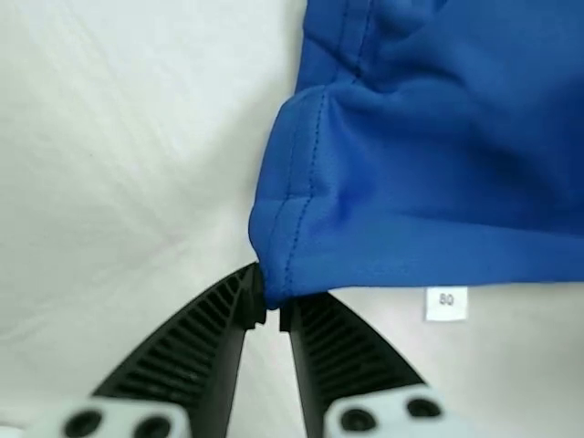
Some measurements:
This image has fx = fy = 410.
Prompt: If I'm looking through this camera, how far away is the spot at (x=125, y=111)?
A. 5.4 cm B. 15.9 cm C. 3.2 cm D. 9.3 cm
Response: B. 15.9 cm

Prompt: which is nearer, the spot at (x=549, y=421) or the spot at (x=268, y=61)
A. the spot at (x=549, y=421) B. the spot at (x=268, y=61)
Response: B. the spot at (x=268, y=61)

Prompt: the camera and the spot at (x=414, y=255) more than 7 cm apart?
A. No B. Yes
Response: B. Yes

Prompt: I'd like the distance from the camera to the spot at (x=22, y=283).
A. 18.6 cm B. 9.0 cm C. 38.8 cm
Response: A. 18.6 cm

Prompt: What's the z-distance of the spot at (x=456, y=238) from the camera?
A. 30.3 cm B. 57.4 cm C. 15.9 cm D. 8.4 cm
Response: C. 15.9 cm

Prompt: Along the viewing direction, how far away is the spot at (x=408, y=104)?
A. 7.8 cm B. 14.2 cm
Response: B. 14.2 cm

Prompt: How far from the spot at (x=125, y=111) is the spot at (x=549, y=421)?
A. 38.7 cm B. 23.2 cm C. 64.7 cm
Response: B. 23.2 cm

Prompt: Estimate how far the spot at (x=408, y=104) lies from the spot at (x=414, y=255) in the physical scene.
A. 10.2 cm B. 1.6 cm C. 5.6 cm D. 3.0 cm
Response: C. 5.6 cm

